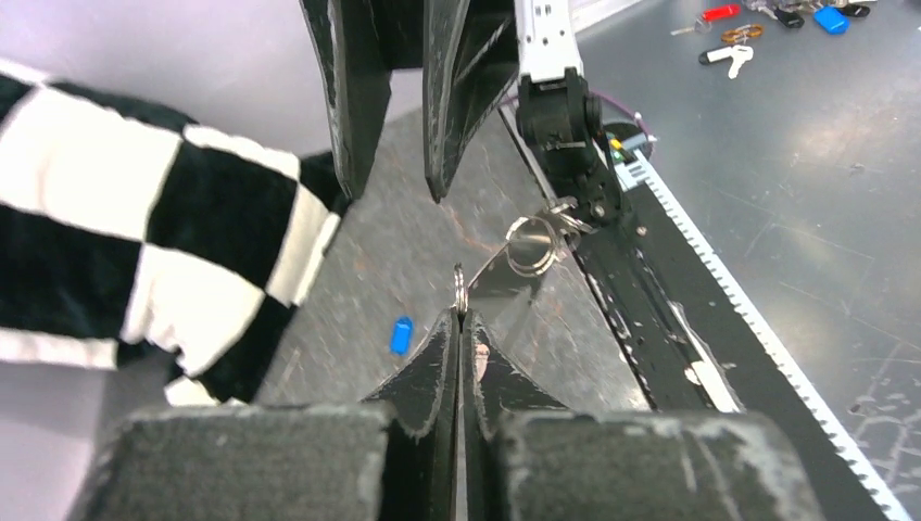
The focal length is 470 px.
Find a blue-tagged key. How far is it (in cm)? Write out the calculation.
Position in the image: (401, 339)
Edges: (397, 354), (406, 315)
Span in pixels = √((406 − 397)² + (354 − 315)²) = 40 px
Real span ≈ 4.7 cm
Distance = focal length × real span / span in pixels = 470 × 4.7 / 40 = 55.2 cm
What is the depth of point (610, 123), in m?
0.622
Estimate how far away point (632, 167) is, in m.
0.579
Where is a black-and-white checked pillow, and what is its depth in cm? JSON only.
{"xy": [171, 221], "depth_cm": 52.5}
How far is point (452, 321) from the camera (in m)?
0.136
